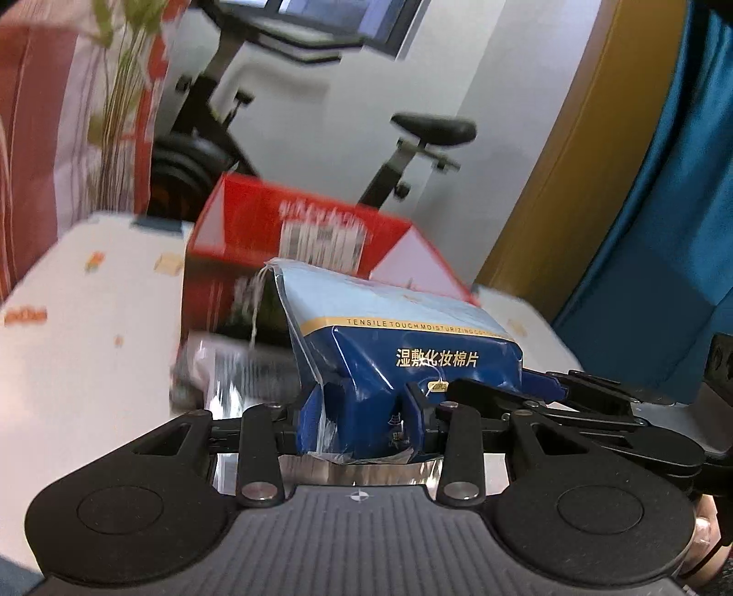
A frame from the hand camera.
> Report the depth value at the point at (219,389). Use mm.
Around 215 mm
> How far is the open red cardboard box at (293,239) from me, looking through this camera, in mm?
Around 477 mm
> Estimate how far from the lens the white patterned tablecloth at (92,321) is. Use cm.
Around 27.7 cm
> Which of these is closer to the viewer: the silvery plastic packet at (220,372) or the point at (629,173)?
The silvery plastic packet at (220,372)
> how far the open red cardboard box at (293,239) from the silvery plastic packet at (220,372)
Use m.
Around 0.291 m
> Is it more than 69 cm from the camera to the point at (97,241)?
No
